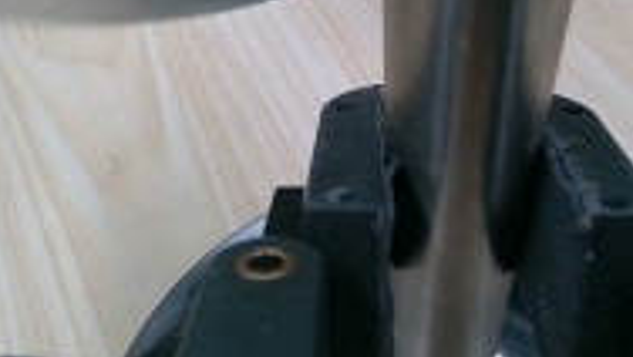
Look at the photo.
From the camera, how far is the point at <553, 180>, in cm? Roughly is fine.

8 centimeters

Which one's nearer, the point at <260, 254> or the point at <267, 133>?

the point at <260, 254>

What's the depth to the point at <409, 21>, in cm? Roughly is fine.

6 centimeters

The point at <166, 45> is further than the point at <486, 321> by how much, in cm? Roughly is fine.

16 centimeters

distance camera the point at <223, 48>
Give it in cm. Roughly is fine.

25 centimeters

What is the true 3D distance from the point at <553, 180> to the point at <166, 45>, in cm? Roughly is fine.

20 centimeters

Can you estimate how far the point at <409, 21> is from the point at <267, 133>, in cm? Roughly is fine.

16 centimeters

